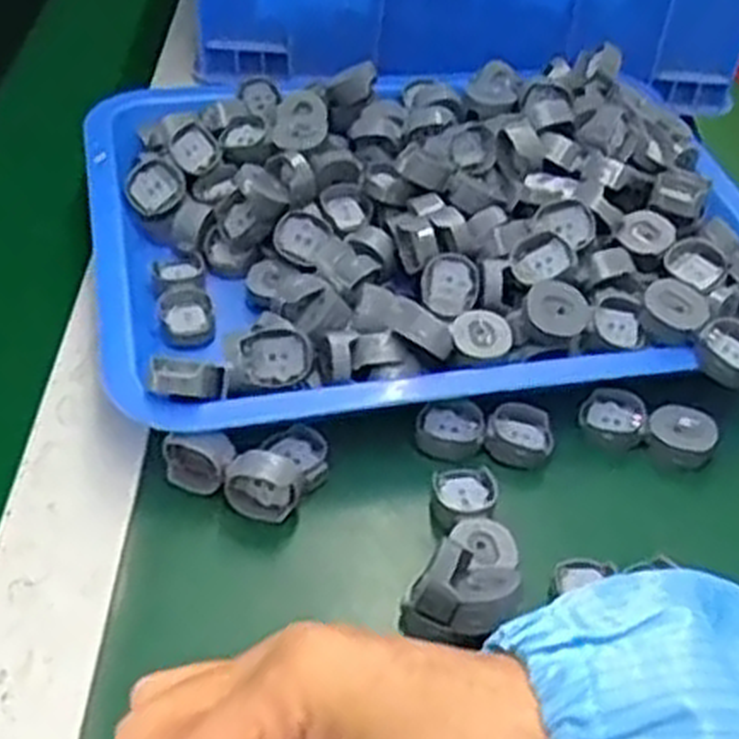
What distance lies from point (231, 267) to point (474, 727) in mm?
296

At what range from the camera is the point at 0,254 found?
1.814 ft

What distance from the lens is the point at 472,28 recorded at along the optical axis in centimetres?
63.6

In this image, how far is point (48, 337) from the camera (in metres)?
0.516

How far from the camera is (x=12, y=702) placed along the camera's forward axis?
0.354 metres

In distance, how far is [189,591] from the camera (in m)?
0.396

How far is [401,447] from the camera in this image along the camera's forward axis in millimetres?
446

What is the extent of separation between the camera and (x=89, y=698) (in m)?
0.357

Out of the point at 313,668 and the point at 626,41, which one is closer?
the point at 313,668

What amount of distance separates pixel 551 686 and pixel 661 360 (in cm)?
21.2

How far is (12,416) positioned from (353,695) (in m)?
0.271

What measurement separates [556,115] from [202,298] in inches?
8.12

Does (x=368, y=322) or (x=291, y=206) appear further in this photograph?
(x=291, y=206)

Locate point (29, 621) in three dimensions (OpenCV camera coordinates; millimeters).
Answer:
(-121, 90, 376)

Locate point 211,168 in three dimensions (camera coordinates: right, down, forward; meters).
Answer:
(-0.080, -0.102, 0.534)

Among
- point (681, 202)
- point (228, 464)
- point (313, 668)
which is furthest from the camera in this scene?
point (681, 202)

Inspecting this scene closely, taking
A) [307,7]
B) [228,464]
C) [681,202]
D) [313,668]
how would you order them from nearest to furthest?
[313,668] < [228,464] < [681,202] < [307,7]

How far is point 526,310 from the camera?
1.482 ft

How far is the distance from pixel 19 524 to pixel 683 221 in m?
0.329

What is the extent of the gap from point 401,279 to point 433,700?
10.21 inches

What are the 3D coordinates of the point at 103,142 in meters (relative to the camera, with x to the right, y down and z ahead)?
(-0.137, -0.117, 0.544)

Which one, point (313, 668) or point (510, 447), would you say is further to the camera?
point (510, 447)

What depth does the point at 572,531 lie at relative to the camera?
42.7cm
